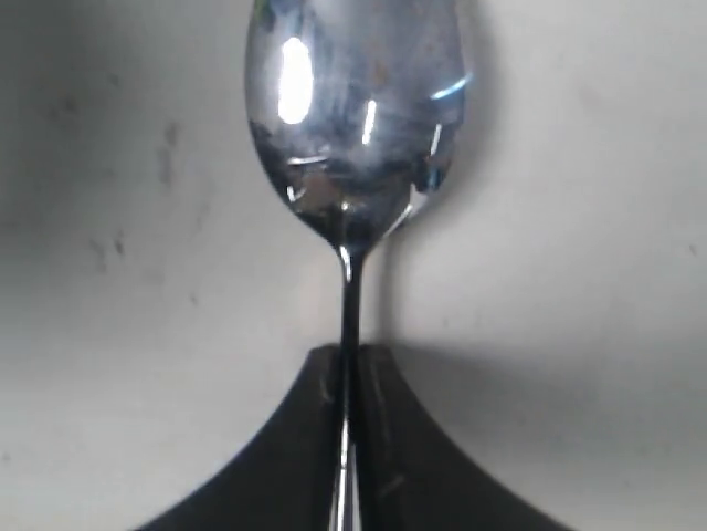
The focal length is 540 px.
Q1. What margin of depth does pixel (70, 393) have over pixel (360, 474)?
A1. about 2.5 cm

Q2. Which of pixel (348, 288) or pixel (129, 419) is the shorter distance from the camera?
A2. pixel (348, 288)

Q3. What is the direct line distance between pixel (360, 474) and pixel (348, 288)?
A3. about 3.4 cm

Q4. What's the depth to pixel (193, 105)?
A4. about 10.1 cm

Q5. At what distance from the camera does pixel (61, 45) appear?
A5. about 9.6 cm

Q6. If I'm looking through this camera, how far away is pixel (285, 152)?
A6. about 9.8 cm

